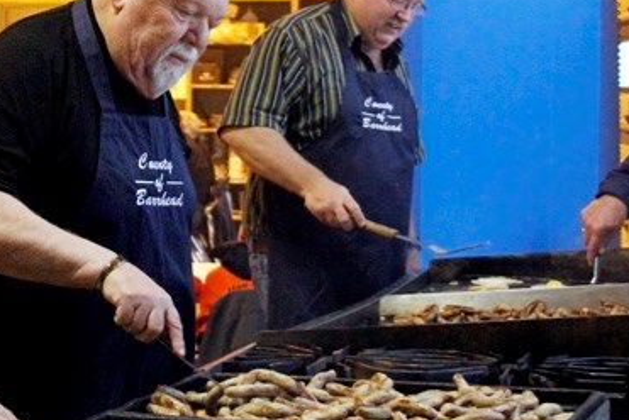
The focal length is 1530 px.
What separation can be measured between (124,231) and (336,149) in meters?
2.12

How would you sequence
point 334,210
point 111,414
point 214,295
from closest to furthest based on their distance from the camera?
1. point 111,414
2. point 334,210
3. point 214,295

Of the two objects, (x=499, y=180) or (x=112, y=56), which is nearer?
(x=112, y=56)

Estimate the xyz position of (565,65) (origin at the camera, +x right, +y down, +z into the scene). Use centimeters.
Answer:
(104, -61, 648)

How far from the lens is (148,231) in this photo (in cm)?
290

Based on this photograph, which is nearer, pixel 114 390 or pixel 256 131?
pixel 114 390

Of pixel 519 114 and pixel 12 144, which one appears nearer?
pixel 12 144

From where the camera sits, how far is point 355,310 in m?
4.02

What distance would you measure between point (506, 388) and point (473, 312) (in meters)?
1.12

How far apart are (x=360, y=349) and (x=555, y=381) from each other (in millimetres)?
516

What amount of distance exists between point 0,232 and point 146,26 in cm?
51

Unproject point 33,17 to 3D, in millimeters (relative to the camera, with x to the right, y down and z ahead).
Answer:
(-557, -382, 2985)

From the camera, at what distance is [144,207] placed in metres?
2.89

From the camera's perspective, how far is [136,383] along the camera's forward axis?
2.90 metres

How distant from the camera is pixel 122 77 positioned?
9.55ft

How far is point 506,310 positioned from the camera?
4028 millimetres

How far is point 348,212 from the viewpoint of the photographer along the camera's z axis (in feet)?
14.9

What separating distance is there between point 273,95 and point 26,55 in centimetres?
202

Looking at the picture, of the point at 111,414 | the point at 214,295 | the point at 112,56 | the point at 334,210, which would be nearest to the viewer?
the point at 111,414

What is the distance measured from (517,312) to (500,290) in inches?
11.6

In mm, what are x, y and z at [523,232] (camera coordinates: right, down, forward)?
(869, 95, 6491)

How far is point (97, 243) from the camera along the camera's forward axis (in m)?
2.84

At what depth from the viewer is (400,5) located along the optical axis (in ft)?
16.1
